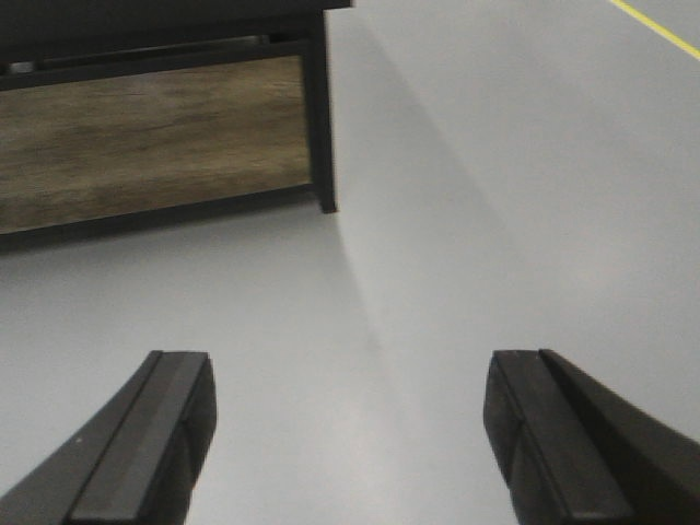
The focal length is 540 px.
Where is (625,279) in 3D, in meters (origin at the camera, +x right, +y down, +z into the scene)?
(0.724, 0.091, 1.432)

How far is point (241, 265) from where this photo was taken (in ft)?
4.789

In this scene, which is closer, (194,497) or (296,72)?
(194,497)

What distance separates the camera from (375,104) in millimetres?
2040

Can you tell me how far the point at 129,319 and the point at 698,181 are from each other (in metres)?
1.737

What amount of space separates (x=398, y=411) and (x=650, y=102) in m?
1.638

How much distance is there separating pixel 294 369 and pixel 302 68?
70.4cm

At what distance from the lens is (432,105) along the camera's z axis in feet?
6.682

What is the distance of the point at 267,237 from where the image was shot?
5.032 feet

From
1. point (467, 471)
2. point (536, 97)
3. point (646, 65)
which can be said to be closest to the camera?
point (467, 471)

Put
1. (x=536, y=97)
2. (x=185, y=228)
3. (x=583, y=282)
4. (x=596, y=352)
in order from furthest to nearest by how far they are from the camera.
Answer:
(x=536, y=97), (x=185, y=228), (x=583, y=282), (x=596, y=352)

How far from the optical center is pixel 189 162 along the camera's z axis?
1368 mm

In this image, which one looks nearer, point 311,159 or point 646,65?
point 311,159

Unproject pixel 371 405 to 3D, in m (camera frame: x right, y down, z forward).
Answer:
(0.046, 0.349, 1.175)

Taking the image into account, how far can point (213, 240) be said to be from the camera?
1.526 metres

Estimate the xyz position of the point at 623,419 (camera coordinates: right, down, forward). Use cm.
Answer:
(4.8, 3.1, 9.6)

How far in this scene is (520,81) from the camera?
2.168 metres

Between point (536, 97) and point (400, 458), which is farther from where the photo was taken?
point (536, 97)

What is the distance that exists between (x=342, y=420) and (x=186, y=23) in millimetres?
872

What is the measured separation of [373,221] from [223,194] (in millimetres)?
435

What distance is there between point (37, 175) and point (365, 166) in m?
0.931

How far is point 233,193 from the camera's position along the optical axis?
146.6 centimetres

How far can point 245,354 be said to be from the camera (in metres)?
1.260
